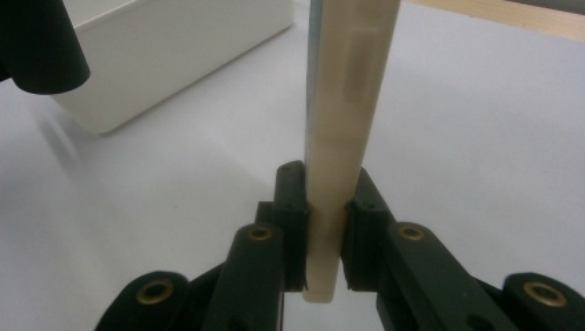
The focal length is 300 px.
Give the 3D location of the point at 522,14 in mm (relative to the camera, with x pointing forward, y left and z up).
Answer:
(354, -273, 179)

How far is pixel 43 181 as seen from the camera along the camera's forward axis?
0.855 ft

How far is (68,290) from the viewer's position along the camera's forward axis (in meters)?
0.194

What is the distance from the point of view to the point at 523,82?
255 millimetres

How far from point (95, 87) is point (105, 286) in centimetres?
16.4

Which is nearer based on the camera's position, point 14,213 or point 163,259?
point 163,259

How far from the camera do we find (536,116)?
229 millimetres

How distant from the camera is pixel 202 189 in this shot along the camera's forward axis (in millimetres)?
230

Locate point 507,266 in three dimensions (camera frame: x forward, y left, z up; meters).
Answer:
(0.165, -0.119, -0.057)

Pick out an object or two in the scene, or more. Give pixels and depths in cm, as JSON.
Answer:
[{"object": "case", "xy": [348, 83], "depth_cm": 6.1}]

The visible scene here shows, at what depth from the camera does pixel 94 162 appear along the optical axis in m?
0.267

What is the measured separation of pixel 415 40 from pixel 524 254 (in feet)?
0.767

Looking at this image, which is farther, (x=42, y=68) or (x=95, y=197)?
(x=95, y=197)

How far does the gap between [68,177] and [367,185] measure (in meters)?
0.277

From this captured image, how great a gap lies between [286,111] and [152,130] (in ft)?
0.420

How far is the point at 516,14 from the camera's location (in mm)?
355

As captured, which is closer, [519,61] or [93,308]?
[93,308]

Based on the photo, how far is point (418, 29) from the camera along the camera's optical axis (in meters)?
0.328
